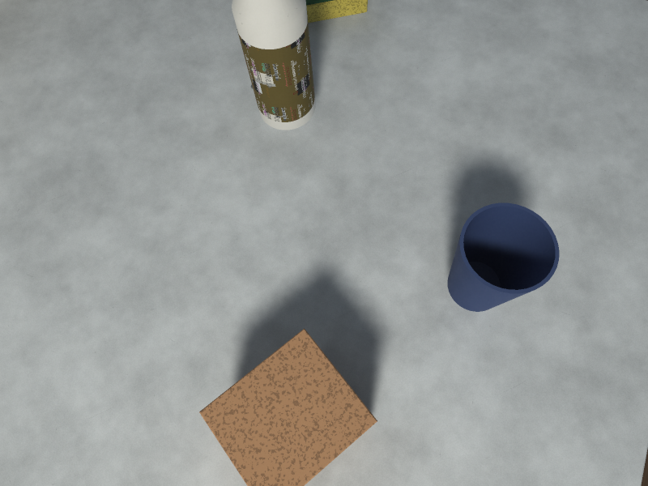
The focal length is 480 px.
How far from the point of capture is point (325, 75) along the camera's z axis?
57.8cm

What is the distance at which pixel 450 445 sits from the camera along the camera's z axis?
42.3 centimetres

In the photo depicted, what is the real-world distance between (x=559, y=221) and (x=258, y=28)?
35.2cm

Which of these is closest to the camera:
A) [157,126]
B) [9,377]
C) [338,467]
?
[338,467]

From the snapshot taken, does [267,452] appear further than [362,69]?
No

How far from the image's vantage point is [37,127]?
1.864 feet

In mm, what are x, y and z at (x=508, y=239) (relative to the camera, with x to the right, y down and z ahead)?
(165, -3, 427)

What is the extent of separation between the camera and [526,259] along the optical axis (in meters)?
0.42

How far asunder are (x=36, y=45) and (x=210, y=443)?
21.37 inches

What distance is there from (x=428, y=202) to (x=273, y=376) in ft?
0.84

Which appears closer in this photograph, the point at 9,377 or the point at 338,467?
the point at 338,467

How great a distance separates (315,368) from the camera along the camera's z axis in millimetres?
357

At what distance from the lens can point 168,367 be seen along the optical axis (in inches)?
18.05

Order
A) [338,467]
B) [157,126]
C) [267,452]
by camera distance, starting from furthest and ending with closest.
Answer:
[157,126], [338,467], [267,452]

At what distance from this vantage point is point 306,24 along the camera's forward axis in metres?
0.44

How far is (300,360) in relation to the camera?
36.0 centimetres

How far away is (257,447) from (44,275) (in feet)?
1.03

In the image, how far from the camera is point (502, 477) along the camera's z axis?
1.352 feet

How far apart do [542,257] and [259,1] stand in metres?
0.32

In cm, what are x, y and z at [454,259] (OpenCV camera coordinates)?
(11.3, 1.4, 41.2)

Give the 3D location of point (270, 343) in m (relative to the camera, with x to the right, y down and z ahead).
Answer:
(-0.052, 0.098, 0.463)

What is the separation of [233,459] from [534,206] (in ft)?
1.25
